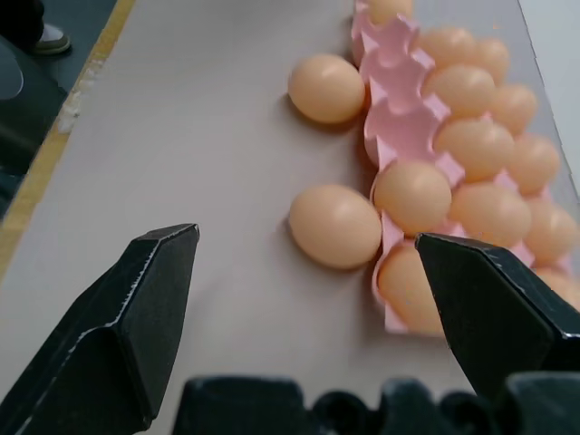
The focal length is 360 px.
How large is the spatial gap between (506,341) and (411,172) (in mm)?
129

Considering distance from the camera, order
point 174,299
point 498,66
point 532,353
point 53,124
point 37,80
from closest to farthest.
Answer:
point 532,353 < point 174,299 < point 53,124 < point 498,66 < point 37,80

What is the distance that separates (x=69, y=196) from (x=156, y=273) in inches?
4.62

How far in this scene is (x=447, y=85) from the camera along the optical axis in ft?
0.764

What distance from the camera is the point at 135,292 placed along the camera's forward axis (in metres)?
0.062

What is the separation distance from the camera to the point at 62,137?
0.170 meters

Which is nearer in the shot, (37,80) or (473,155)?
(473,155)

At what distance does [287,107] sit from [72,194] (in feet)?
0.437

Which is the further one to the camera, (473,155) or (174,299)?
(473,155)

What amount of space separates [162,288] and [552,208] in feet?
0.773

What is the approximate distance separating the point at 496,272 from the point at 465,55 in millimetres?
252

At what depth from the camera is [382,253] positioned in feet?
0.585

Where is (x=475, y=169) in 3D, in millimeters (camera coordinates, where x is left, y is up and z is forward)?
(-113, 28, 213)

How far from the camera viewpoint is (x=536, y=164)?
23.0 centimetres

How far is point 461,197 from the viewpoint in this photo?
0.660ft

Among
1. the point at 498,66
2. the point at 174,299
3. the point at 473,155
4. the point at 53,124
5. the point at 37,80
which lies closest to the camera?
the point at 174,299

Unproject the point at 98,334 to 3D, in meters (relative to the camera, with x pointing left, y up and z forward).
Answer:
(0.030, -0.019, 0.056)

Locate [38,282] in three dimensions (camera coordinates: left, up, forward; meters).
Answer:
(0.099, -0.026, 0.141)

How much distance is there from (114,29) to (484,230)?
9.41 inches

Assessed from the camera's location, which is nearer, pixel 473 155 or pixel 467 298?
pixel 467 298

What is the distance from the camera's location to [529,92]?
0.848 ft

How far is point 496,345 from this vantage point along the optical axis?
68 mm

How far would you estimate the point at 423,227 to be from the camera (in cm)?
18.6
